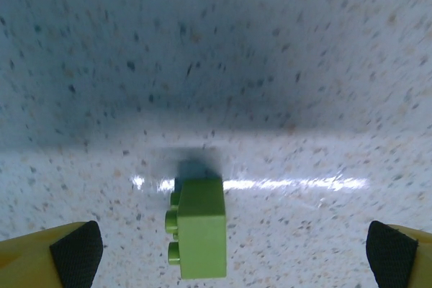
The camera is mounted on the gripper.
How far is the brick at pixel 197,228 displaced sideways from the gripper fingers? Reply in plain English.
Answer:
That's 14 mm left.
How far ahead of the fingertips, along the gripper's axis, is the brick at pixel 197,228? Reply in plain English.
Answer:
Estimated 14 mm.
